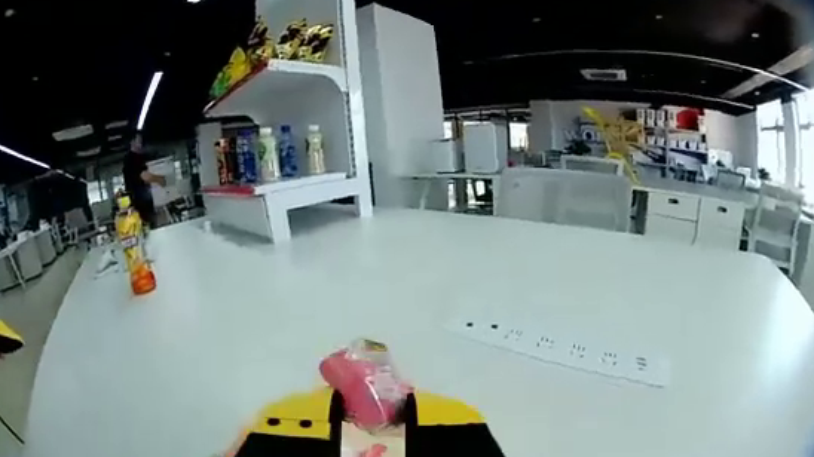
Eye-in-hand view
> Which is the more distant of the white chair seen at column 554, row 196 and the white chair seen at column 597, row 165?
the white chair seen at column 597, row 165
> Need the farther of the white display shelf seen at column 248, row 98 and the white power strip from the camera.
the white display shelf
